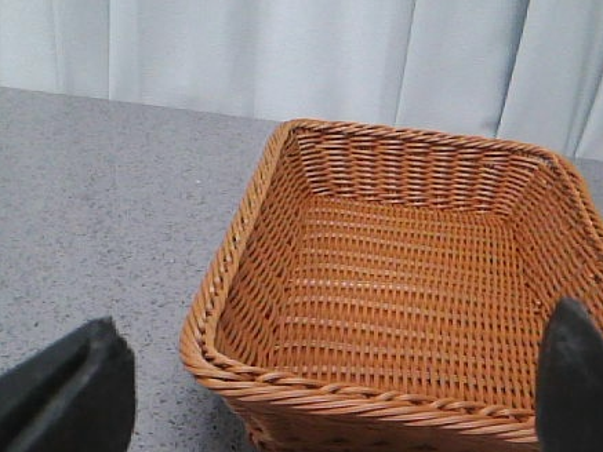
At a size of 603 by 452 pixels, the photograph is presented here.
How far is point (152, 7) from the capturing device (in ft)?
2.32

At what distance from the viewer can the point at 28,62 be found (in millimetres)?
751

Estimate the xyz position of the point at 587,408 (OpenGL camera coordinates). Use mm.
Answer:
(39, -25, -90)

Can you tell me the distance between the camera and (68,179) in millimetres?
583

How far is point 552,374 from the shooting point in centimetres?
10.1

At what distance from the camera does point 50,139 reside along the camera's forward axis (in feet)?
2.14

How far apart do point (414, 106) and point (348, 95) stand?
74 millimetres

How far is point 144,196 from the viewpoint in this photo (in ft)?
1.86

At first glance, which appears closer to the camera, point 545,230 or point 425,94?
point 545,230

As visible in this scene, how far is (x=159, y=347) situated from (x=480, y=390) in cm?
18.4

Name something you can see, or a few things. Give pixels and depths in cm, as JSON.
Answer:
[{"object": "brown basket", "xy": [462, 164], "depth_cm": 56.0}]

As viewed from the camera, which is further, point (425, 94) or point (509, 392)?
point (425, 94)

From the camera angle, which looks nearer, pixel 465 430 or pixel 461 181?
pixel 465 430

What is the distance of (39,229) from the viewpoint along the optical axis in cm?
50.6

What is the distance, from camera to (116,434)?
0.328ft

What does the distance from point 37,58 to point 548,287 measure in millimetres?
580

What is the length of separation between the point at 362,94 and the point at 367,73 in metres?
0.02

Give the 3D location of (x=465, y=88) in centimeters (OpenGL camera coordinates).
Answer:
(17.7, 14.8, -71.8)
